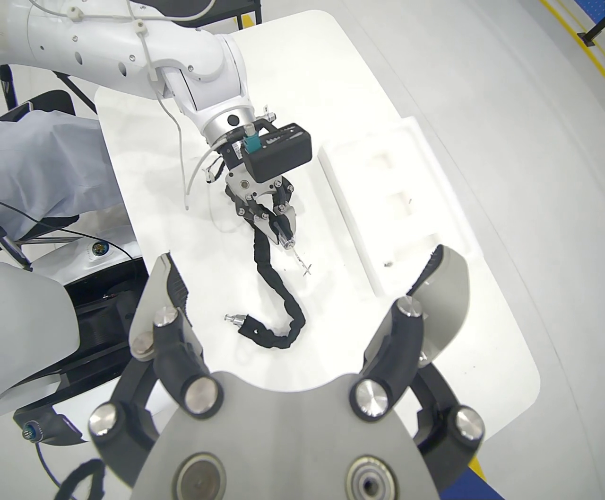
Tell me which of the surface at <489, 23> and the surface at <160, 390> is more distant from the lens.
the surface at <489, 23>
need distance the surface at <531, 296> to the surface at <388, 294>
125.1 cm
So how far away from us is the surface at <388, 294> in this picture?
37.6 cm
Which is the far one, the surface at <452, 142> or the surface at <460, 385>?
the surface at <452, 142>
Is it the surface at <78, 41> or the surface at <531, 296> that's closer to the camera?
the surface at <78, 41>
